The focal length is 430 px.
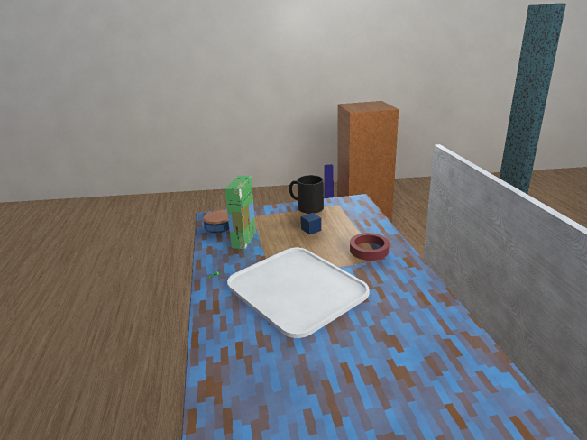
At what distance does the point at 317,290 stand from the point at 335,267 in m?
0.093

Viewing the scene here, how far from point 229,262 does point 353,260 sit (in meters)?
0.309

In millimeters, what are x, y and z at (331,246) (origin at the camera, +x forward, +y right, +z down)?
(1124, 100, 70)

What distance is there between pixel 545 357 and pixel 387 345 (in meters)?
0.479

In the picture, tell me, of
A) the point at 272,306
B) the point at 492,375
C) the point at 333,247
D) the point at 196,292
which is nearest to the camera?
the point at 492,375

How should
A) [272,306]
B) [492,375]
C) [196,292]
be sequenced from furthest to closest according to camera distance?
[196,292] > [272,306] > [492,375]

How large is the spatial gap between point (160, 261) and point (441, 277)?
1.928m

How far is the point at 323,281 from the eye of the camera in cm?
97.9

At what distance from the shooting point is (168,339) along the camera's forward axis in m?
2.158

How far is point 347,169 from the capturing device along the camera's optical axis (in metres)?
2.867

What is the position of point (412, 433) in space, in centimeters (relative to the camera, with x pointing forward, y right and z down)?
(63.5, 17.5, 31.3)

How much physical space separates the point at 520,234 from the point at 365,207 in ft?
1.470

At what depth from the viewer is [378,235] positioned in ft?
3.660

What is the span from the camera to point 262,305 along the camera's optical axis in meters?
0.913

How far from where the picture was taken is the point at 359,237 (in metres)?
1.118

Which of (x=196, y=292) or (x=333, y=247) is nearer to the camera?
(x=196, y=292)

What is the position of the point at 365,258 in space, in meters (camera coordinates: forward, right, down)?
(1.055, 0.179, 0.095)

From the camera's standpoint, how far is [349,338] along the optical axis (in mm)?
816

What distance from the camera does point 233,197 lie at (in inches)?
42.00

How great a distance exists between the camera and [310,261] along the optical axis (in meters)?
1.056

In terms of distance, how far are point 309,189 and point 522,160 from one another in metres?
1.550

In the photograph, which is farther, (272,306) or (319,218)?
(319,218)

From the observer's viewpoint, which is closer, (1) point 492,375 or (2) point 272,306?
(1) point 492,375
